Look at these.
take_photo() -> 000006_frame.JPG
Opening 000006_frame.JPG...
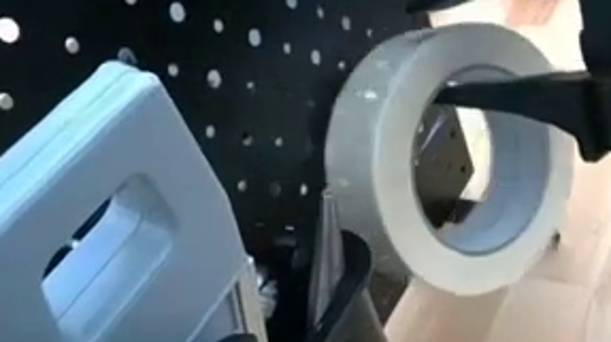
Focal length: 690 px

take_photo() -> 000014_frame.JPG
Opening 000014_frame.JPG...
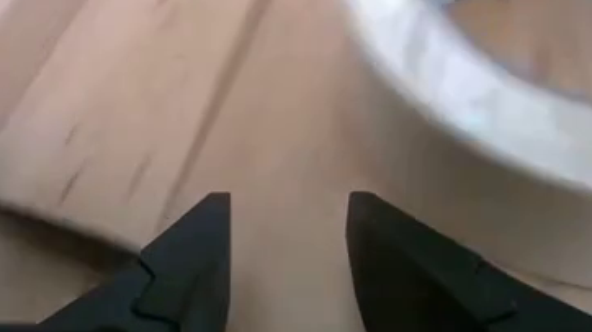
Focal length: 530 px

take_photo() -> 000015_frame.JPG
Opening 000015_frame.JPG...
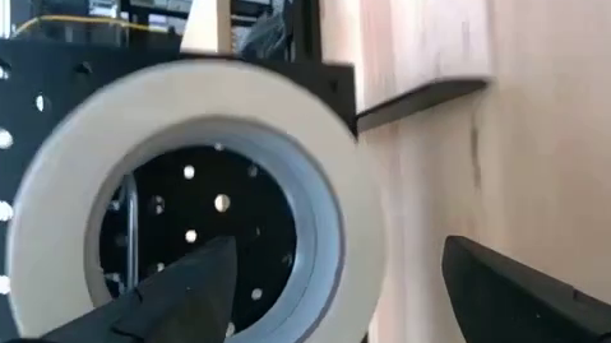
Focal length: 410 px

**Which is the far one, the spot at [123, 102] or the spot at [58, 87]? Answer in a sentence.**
It's the spot at [58, 87].

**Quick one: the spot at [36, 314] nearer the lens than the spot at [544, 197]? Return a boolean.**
True

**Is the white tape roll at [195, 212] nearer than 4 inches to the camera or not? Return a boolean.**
False

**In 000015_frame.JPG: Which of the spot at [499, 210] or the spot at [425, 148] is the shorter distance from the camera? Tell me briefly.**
the spot at [499, 210]

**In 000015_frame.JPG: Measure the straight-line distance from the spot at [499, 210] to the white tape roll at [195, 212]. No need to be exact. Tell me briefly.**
Roughly 4 inches.

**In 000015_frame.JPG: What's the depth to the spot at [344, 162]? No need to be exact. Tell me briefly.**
Approximately 5 inches.

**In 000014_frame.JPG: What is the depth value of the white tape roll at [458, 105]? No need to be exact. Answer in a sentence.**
The depth is 4 inches.

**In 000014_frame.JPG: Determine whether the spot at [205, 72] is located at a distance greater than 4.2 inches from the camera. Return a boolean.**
True

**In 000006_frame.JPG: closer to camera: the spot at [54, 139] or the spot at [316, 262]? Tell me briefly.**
Should be the spot at [54, 139].

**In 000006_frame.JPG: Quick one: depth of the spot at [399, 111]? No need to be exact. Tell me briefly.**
About 10 inches.

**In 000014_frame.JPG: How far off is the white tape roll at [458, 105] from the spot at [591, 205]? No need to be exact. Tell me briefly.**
Just about 1 inch.

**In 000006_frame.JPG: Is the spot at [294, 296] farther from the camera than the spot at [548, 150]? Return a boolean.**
False

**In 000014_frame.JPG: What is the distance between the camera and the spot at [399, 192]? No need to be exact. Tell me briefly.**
5 inches or so.

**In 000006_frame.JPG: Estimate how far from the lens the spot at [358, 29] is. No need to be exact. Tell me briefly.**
About 12 inches from the camera.

